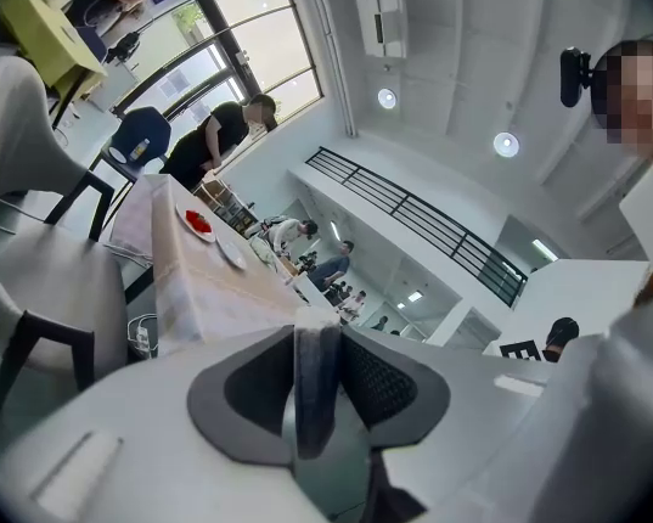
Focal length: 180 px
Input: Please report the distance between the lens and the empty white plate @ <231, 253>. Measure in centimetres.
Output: About 56.1 cm.
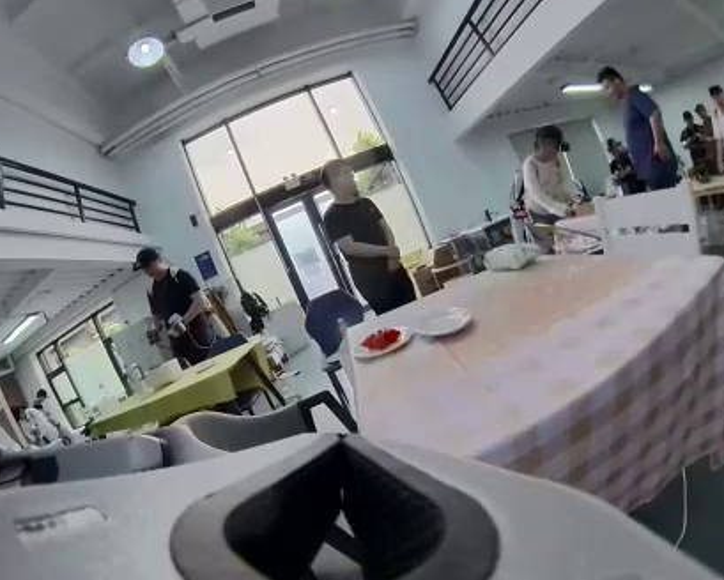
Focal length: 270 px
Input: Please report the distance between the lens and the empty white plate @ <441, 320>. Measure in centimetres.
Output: About 60.2 cm.
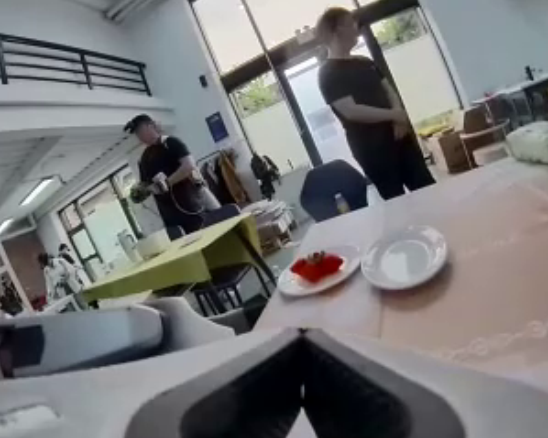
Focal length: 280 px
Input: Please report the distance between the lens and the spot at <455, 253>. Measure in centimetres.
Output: About 31.9 cm.
